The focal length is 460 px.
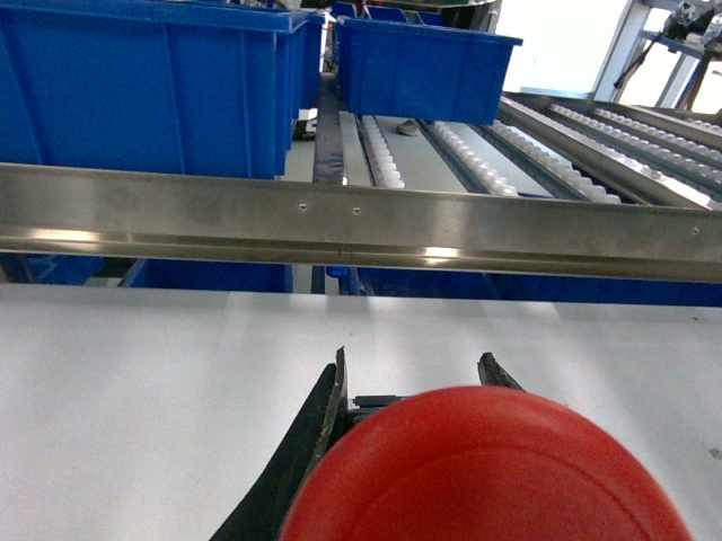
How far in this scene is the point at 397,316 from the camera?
58.5 cm

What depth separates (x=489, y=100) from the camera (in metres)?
0.942

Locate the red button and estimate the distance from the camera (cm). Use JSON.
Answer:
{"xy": [495, 473], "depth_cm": 6.2}

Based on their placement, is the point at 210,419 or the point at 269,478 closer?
the point at 269,478

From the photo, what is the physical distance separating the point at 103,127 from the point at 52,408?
0.274 metres

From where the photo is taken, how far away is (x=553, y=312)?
626 mm

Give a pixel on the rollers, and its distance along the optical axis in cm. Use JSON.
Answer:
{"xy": [487, 173], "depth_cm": 65.9}

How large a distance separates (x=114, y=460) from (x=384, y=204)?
0.351 metres

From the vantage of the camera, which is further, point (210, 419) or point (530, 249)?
point (530, 249)

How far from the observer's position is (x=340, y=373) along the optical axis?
0.107 m

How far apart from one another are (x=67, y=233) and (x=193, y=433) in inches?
9.88

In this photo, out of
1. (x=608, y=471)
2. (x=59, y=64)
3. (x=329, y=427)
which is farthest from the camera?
(x=59, y=64)

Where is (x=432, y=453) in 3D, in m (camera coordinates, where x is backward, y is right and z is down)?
(-0.063, 0.009, 0.025)

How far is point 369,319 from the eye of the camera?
573 mm

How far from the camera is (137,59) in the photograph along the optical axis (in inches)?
15.58

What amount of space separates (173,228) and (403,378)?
29.6cm

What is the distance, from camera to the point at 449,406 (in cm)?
6.8

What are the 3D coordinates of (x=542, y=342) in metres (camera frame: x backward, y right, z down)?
(-0.580, 0.218, 0.082)

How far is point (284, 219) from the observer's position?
1.576ft
